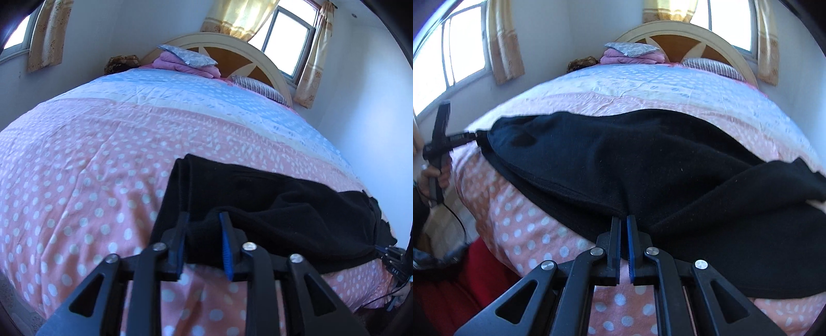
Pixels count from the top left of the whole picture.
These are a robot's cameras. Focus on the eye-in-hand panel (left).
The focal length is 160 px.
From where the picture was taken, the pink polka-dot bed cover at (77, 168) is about 14 centimeters away.
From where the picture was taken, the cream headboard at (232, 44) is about 121 centimeters away.
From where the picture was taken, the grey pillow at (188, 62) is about 98 centimeters away.
